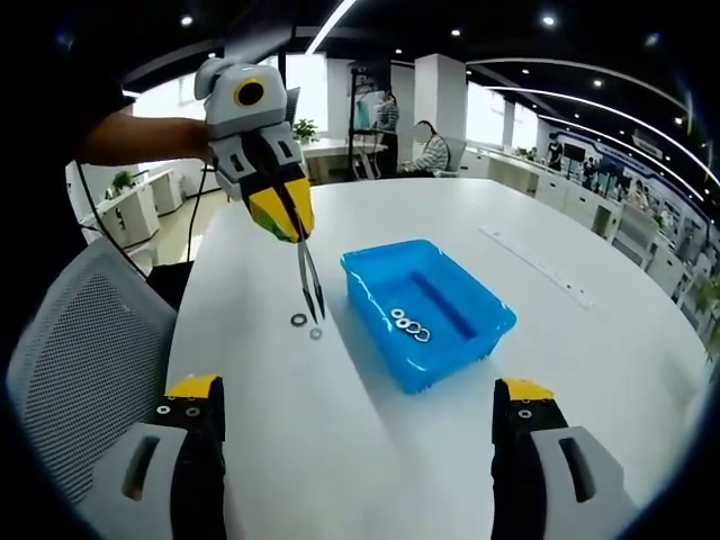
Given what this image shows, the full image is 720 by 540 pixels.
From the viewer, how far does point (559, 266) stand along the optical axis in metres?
0.36

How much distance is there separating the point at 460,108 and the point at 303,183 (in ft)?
15.50

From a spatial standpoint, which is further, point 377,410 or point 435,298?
point 435,298

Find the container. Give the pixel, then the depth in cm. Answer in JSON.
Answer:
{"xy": [473, 343], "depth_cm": 16.8}

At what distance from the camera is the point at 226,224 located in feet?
1.63

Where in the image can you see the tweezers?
[316, 296]

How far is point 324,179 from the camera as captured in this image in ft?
9.05

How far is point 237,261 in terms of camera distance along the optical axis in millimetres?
359

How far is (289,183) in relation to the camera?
171 mm

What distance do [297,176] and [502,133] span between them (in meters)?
6.21

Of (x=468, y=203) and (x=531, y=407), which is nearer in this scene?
(x=531, y=407)

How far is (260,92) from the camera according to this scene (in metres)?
0.14

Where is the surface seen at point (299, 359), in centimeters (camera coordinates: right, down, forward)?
(-6.0, 8.2, 21.5)

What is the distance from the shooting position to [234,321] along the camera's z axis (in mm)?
251

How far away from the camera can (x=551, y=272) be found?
340 mm

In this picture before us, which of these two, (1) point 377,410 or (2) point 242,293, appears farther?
(2) point 242,293

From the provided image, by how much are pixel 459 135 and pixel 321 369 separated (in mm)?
4733

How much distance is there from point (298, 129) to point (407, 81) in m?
2.64

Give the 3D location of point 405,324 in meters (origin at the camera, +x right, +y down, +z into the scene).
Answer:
(0.047, 0.053, 0.246)
